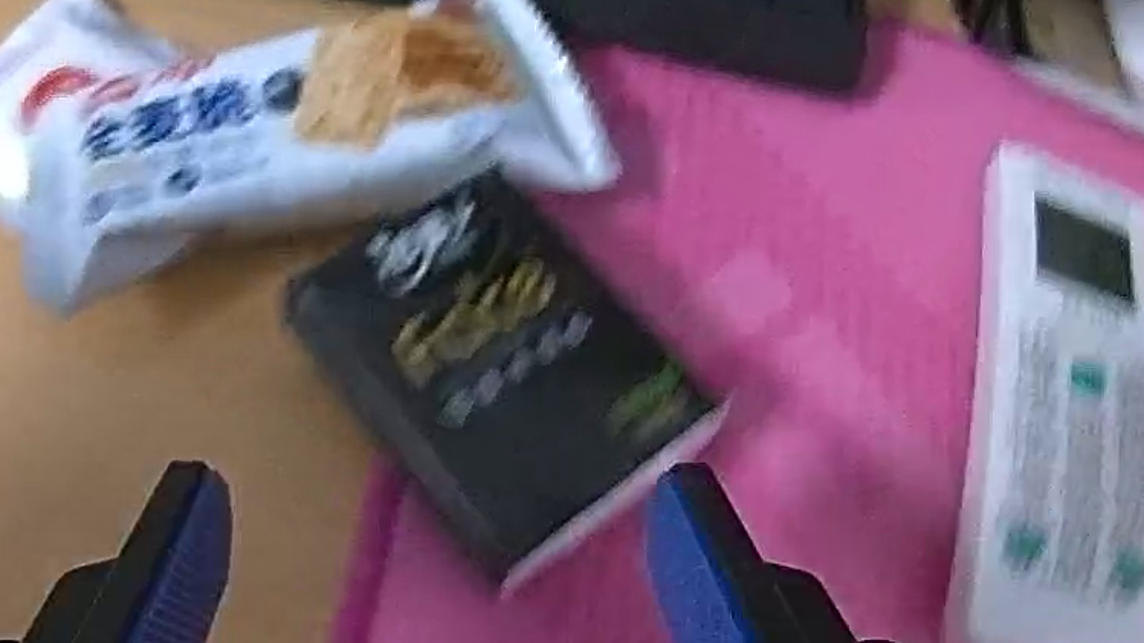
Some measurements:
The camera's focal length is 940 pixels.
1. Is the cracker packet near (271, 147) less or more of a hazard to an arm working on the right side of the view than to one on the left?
Less
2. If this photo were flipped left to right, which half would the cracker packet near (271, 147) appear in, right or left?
Right
